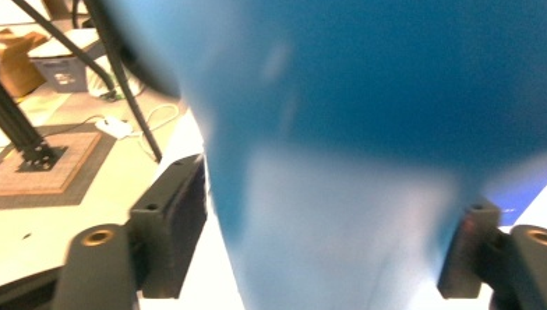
Distance of the spot at column 30, row 73 from the lens?
A. 0.9 meters
B. 1.8 meters

B

Distance of the spot at column 52, row 60 from the lens?
A. 1.6 meters
B. 3.1 meters

A

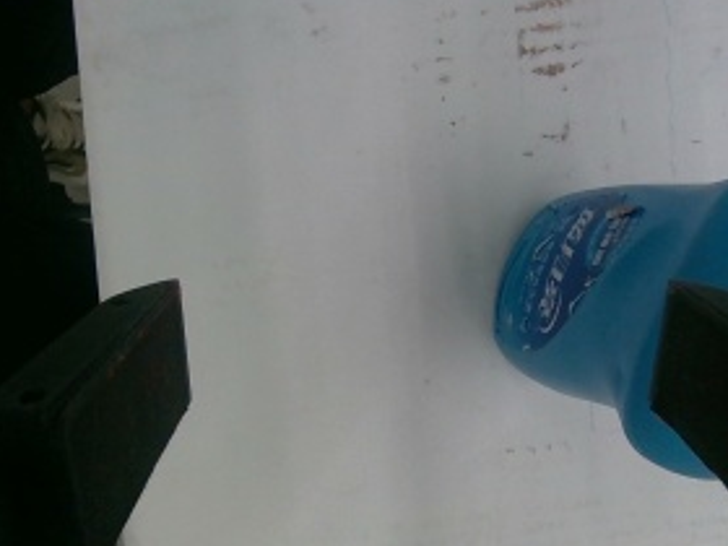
Distance of the spot at column 544, row 412 from the lens?
A. 1.2 meters
B. 2.4 meters
C. 0.6 meters
D. 0.3 meters

D

Distance of the spot at column 183, row 425 from the lens?
A. 0.3 meters
B. 0.2 meters

A

